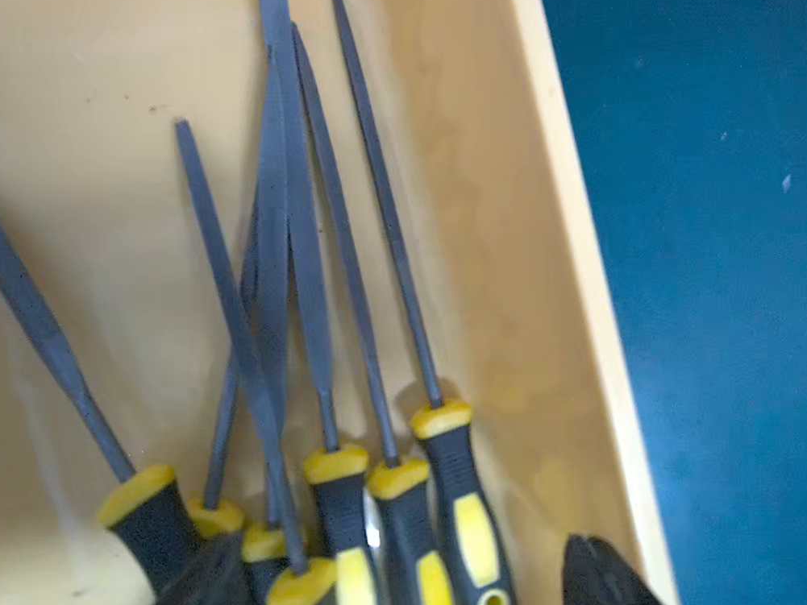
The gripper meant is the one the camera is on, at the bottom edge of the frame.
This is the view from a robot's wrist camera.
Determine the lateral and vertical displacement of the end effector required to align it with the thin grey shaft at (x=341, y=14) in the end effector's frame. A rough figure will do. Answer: You'd move 2 centimeters left and 8 centimeters up.
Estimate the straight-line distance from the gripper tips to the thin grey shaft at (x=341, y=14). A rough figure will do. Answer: 13 centimeters in a straight line.
